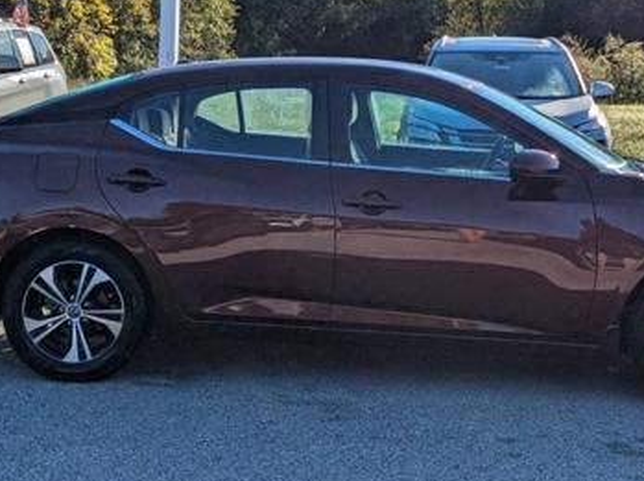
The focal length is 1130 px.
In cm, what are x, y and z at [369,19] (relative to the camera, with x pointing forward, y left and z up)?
(5466, -233, 1081)

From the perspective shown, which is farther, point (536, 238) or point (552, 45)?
point (552, 45)

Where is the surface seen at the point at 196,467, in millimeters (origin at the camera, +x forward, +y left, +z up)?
(4488, 484, -881)

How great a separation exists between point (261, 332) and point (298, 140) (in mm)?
928

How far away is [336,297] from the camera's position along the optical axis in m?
5.28

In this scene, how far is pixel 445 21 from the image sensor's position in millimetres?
52986

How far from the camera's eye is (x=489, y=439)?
4.79m

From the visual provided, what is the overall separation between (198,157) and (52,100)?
882 millimetres

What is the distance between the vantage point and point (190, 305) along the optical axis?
17.8ft

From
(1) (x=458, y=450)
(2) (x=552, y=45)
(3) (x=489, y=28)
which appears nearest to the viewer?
(1) (x=458, y=450)

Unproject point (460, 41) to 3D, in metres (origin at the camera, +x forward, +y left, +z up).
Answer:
(12.07, -1.50, 2.16)

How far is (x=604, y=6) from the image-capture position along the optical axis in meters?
46.0

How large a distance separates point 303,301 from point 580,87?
686 cm

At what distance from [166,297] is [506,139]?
1775 mm

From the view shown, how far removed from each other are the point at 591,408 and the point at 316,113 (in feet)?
6.20

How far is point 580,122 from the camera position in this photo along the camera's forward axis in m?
10.5

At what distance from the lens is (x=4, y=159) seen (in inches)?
219

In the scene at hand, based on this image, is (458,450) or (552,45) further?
(552,45)

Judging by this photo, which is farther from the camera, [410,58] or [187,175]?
[410,58]

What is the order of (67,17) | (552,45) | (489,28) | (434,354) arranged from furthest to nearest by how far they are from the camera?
(489,28)
(67,17)
(552,45)
(434,354)

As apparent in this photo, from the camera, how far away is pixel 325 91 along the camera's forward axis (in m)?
5.42

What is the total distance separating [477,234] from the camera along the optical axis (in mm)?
5121

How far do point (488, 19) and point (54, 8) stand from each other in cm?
2471
